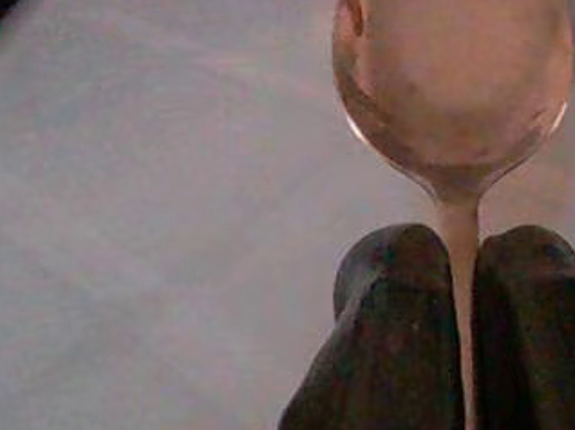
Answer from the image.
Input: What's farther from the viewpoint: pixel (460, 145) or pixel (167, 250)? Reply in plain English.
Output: Pixel (167, 250) is further away.
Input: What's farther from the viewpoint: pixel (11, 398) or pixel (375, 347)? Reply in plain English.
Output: Pixel (11, 398) is further away.
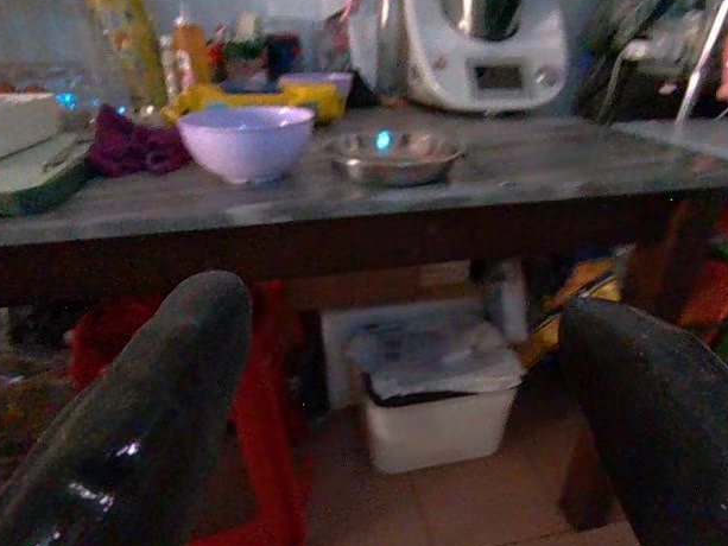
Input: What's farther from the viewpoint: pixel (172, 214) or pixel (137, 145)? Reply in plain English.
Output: Pixel (137, 145) is further away.
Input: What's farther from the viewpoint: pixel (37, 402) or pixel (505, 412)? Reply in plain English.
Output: Pixel (505, 412) is further away.
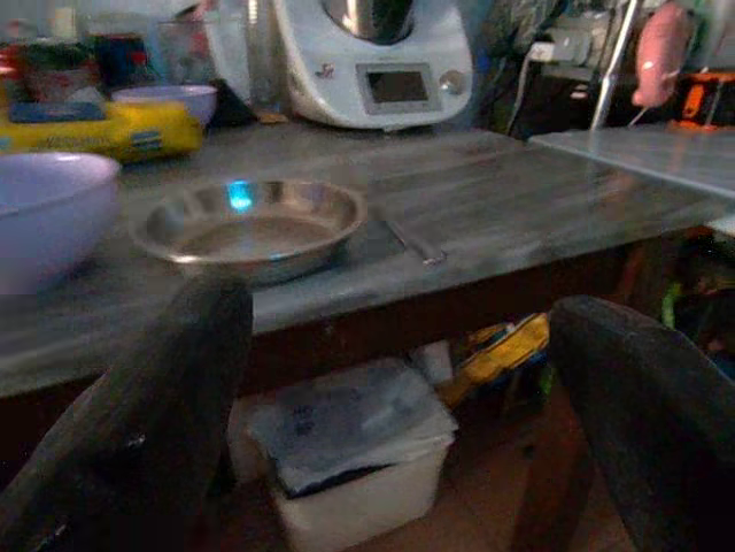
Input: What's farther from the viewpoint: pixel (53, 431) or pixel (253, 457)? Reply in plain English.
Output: Pixel (253, 457) is further away.
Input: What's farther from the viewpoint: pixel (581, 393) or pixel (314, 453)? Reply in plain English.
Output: Pixel (314, 453) is further away.
